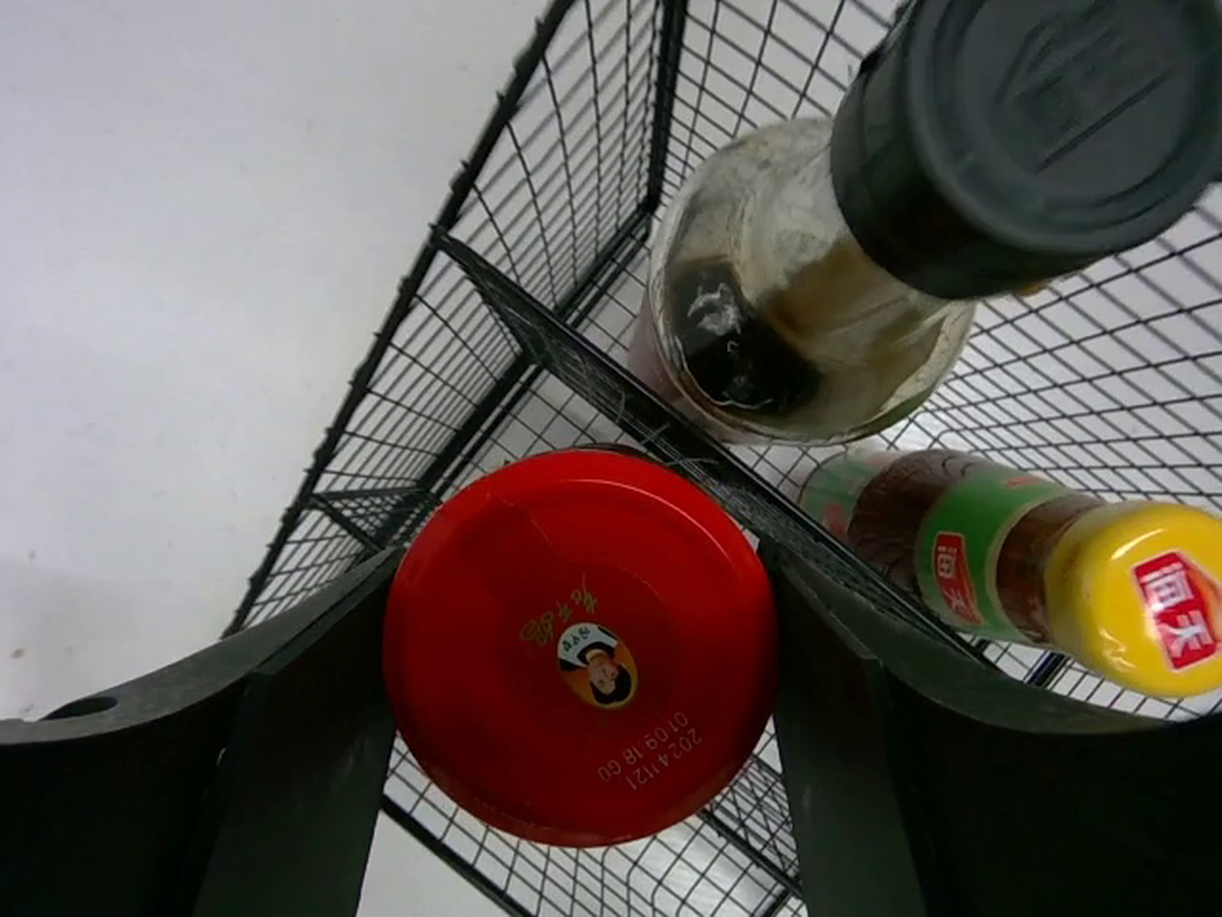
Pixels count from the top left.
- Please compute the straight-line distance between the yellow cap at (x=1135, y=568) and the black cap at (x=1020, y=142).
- Approx. 8.8 cm.
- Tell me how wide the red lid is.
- Approx. 6.1 cm.
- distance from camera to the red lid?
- Approx. 11.7 cm.
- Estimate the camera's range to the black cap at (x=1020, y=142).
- Approx. 6.5 cm.
